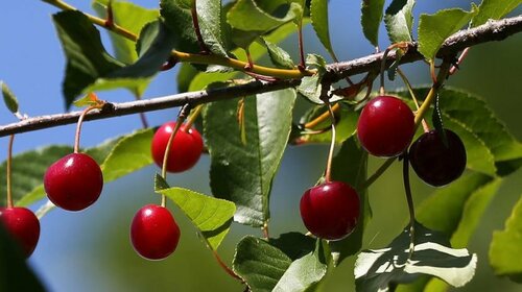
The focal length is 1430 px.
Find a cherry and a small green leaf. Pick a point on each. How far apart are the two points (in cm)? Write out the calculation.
Cherry: pixel (385, 126), depth ≈ 39.5 cm
Small green leaf: pixel (251, 157), depth ≈ 47.1 cm
Gap across the image ≈ 3.9 cm
Depth gap = 47.1 − 39.5 = 7.6 cm
Straight-line distance = √(gap across the image² + depth gap²) = √(3.9² + 7.6²) = 8.5 cm
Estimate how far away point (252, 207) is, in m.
0.460
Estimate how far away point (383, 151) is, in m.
0.399
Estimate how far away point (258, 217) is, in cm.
45.6
